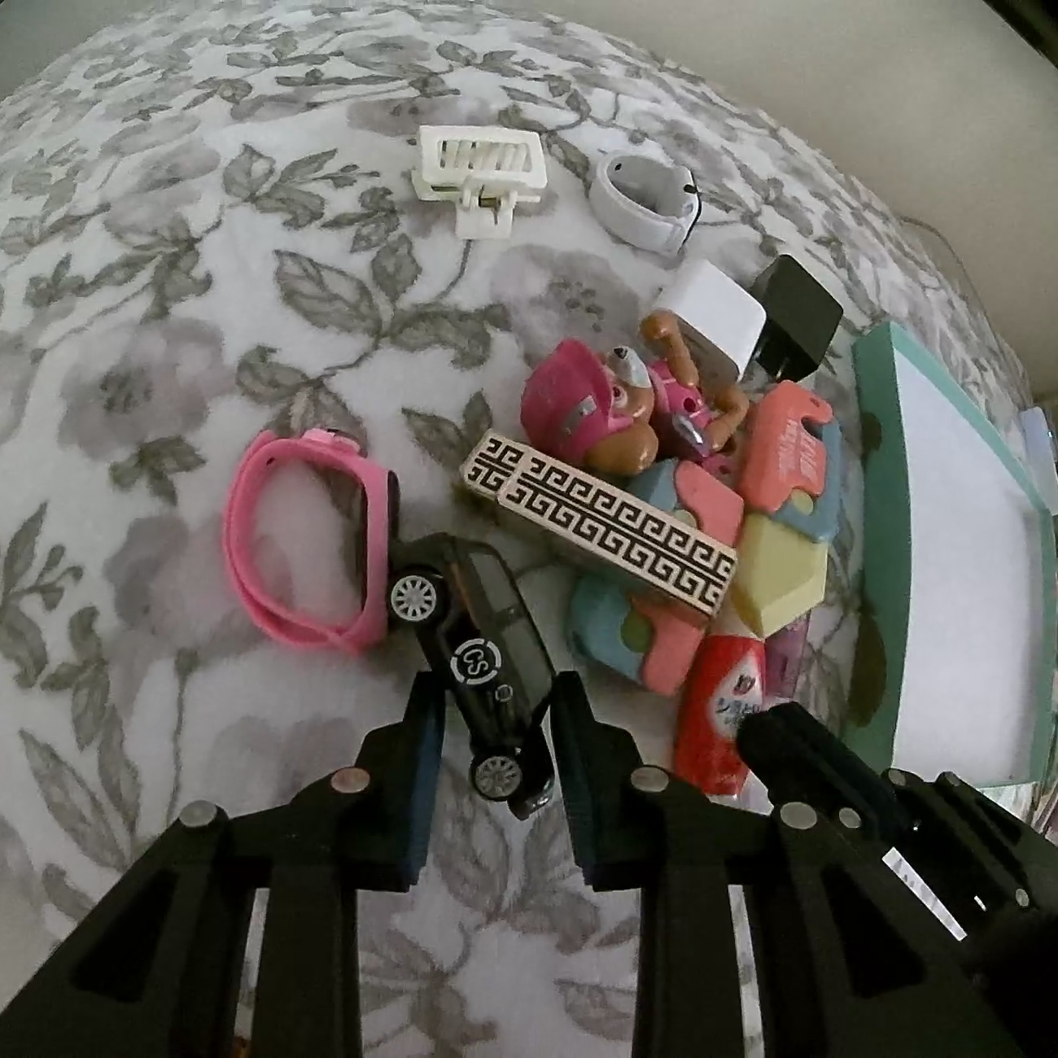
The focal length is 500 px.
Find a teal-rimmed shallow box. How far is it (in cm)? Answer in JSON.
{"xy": [921, 611], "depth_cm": 16.8}
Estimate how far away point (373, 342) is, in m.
0.154
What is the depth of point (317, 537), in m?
0.140
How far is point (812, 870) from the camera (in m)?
0.052
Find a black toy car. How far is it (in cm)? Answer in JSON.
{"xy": [455, 592], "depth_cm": 10.8}
